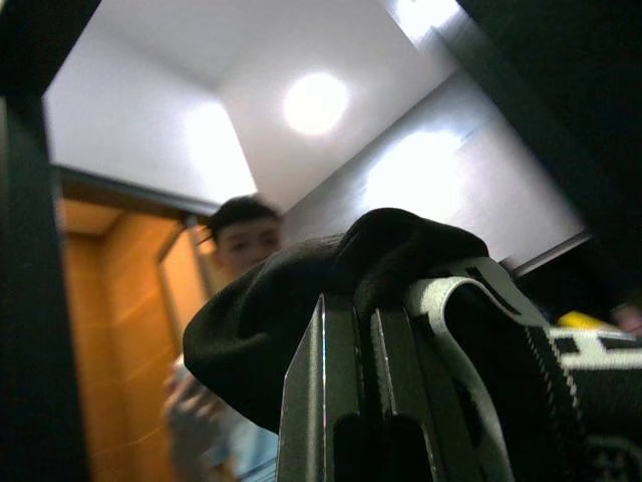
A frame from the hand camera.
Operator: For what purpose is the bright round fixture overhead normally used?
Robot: Lighting the room
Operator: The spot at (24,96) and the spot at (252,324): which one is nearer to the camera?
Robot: spot at (252,324)
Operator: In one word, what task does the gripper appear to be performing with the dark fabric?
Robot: Grasping
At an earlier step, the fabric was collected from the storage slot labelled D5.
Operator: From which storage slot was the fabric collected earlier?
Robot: Slot D5
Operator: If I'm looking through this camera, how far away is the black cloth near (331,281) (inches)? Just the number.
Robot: 4.3
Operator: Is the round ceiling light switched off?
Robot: No, the round ceiling light is switched on.
